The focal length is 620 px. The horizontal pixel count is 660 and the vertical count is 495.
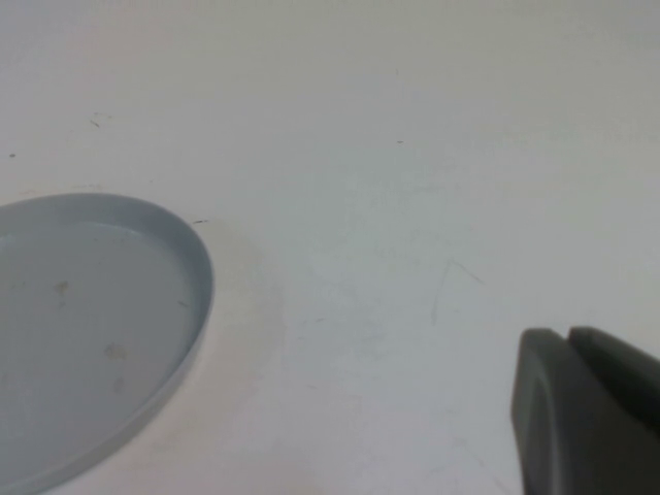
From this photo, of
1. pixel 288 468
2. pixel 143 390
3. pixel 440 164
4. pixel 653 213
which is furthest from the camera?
pixel 440 164

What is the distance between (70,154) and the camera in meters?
0.431

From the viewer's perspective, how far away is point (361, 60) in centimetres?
52.2

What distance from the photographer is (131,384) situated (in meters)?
0.281

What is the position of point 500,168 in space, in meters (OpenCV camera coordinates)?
(0.109, -0.059, 0.398)

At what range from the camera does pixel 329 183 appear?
0.393 metres

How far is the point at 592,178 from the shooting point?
1.266ft

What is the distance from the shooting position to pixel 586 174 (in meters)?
0.390

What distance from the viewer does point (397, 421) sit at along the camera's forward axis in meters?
0.264

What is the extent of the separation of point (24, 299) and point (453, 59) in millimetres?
373

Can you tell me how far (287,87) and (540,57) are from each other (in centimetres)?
20.8

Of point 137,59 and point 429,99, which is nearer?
point 429,99

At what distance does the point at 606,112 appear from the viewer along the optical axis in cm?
44.4

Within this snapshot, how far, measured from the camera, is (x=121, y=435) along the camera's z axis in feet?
0.836

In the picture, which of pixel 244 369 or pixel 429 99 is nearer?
pixel 244 369

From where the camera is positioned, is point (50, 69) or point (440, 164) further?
point (50, 69)

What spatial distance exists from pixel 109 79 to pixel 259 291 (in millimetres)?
287

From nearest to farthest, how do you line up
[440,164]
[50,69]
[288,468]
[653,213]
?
[288,468], [653,213], [440,164], [50,69]

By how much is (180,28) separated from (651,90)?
1.333ft

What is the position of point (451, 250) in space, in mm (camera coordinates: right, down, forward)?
(67, -6, 343)

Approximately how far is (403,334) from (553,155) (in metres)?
0.185

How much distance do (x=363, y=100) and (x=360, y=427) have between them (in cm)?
28.2

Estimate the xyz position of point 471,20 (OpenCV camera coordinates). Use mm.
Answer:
(131, -220, 575)
